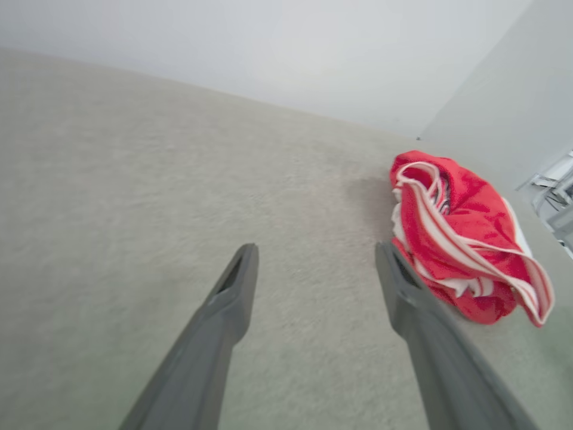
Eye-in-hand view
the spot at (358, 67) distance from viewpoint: 52.4 cm
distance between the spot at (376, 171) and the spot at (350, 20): 28.1 cm
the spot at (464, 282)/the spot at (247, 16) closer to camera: the spot at (464, 282)
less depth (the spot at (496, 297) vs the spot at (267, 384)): the spot at (267, 384)
